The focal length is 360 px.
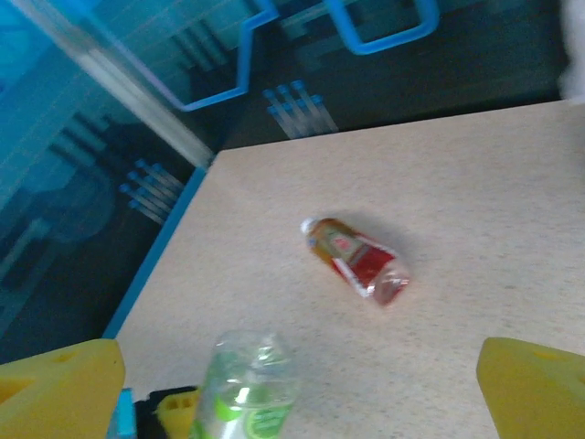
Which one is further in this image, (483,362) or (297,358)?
(297,358)

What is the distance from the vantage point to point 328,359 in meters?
0.466

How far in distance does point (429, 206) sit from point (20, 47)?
80.8cm

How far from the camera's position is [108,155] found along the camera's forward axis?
813 mm

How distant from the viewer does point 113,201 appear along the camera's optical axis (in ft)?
2.710

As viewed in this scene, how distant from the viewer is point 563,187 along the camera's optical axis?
0.420 meters

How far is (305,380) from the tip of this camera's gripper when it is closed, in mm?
411

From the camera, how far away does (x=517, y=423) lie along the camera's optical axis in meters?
0.079

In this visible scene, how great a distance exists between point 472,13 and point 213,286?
0.582 m

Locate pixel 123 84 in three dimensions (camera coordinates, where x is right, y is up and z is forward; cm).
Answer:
(-39.1, 31.8, 81.5)

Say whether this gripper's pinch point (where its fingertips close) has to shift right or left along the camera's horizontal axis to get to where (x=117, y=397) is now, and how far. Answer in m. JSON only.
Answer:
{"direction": "left", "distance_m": 0.047}

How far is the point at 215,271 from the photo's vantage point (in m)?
0.693

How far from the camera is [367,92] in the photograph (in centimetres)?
61.0

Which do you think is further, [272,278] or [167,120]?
[167,120]

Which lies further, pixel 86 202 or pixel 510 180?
pixel 86 202

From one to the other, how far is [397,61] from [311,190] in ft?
0.840

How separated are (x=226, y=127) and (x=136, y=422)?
699mm

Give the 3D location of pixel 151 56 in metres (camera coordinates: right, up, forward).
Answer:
(-0.295, 0.345, 0.734)

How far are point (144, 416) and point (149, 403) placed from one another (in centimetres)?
1.2

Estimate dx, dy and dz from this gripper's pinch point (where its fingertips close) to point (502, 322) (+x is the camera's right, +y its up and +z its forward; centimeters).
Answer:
(22.2, -7.2, 28.8)

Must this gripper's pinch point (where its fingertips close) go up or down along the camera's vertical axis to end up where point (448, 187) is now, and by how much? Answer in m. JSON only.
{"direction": "up", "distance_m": 0.085}

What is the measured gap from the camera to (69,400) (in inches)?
2.87

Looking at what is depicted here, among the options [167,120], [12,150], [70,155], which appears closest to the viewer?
[12,150]

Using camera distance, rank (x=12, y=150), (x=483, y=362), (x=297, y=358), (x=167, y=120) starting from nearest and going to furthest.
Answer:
(x=483, y=362)
(x=297, y=358)
(x=12, y=150)
(x=167, y=120)

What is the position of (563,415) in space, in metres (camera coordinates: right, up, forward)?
(0.050, -0.036, 0.066)

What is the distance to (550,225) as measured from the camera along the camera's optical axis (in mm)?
406

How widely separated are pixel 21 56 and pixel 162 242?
46.4 cm
